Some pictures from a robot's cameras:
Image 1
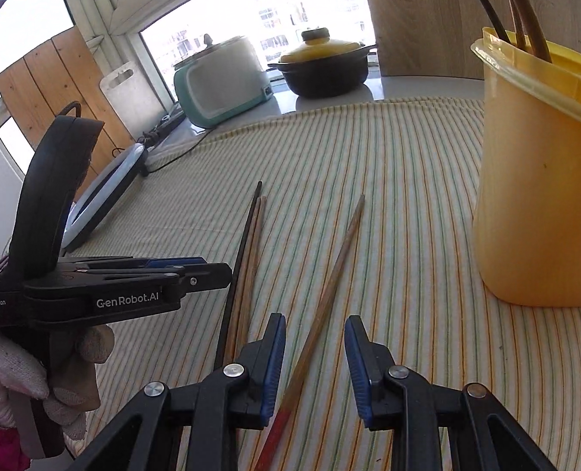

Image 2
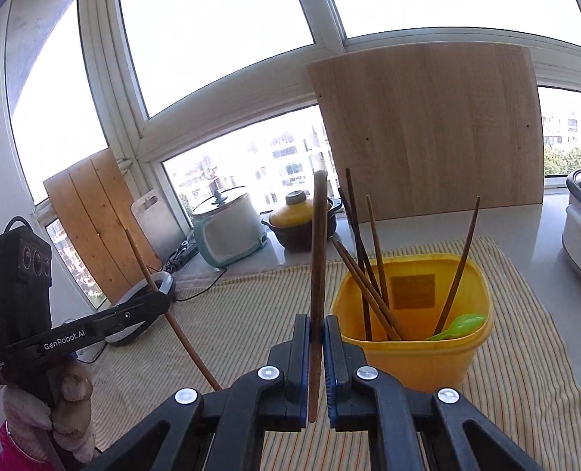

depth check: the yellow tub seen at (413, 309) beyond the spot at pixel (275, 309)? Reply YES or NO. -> NO
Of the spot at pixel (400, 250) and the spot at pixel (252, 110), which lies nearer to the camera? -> the spot at pixel (400, 250)
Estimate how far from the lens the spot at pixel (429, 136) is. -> 49.9cm
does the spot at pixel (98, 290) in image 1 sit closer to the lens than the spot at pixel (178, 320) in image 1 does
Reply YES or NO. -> YES
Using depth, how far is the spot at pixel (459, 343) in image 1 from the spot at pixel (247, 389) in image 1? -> 12.7cm
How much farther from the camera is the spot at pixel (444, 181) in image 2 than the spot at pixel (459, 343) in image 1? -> 41.0cm
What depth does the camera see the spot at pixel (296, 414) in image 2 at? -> 6.3cm
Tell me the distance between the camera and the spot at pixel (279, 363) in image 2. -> 8.5cm
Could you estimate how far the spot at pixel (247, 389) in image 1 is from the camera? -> 7.2cm
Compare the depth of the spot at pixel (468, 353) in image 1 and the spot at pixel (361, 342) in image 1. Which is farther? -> the spot at pixel (468, 353) in image 1
